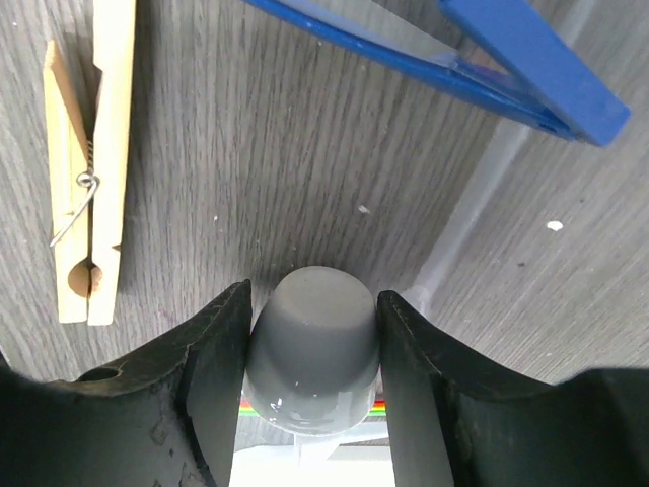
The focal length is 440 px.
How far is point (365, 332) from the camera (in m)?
0.127
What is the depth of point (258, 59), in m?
0.100
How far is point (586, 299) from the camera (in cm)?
16.6
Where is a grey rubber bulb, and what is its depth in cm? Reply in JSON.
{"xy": [312, 364], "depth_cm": 12.1}
